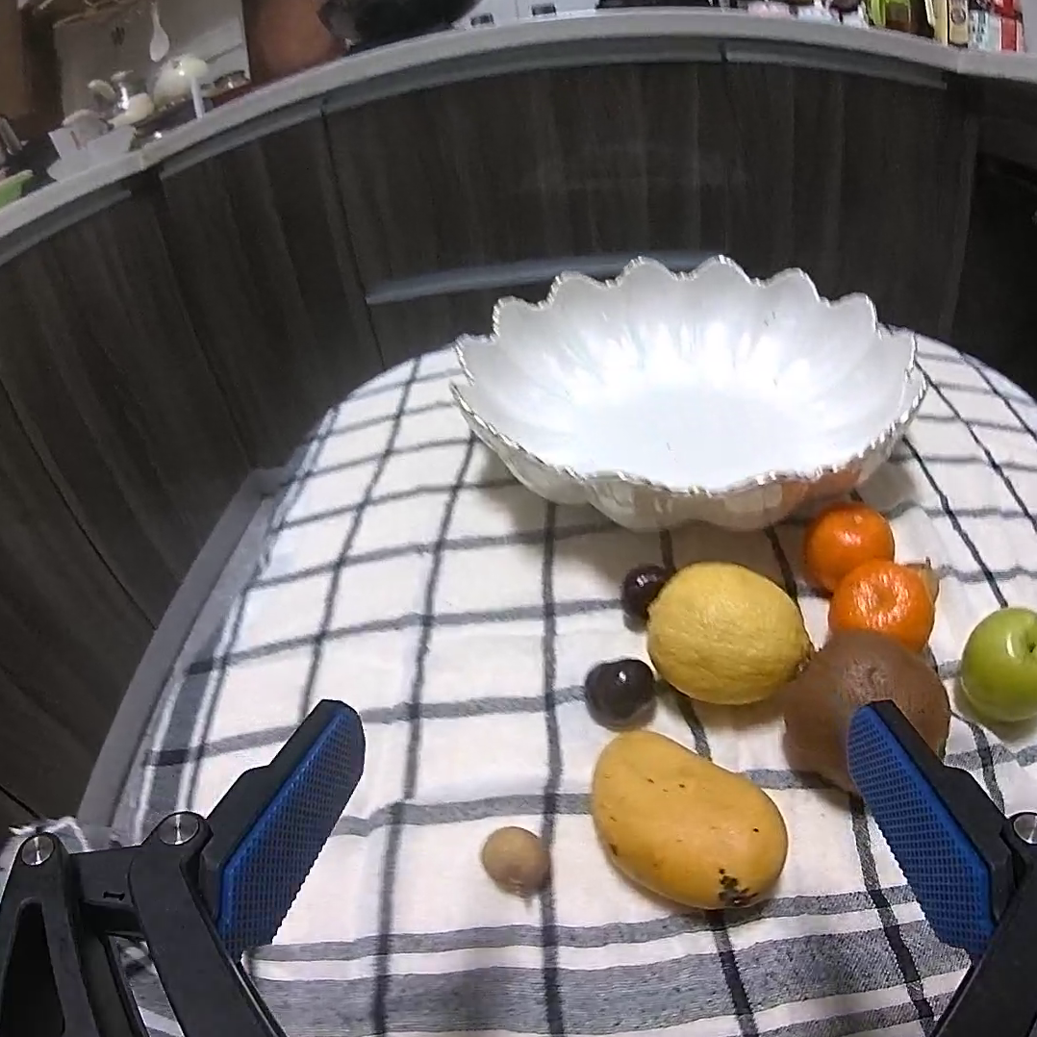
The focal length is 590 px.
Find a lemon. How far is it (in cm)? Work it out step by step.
Position in the image: (727, 636)
Edges: (687, 695), (764, 579)
Size in pixels = sqrt((764 - 687)**2 + (695 - 579)**2) = 139 px
Physical size ~ 5.3 cm
Distance from the camera = focal length * physical size / size in pixels = 590 * 5.3 / 139 = 22.5 cm
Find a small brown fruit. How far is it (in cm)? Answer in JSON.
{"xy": [861, 666], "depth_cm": 18.7}
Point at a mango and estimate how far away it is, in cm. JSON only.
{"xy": [685, 826], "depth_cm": 16.3}
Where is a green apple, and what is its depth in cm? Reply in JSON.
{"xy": [1010, 662], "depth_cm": 19.0}
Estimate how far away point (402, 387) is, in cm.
46.8
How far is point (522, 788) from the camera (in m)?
0.21
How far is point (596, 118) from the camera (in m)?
0.69
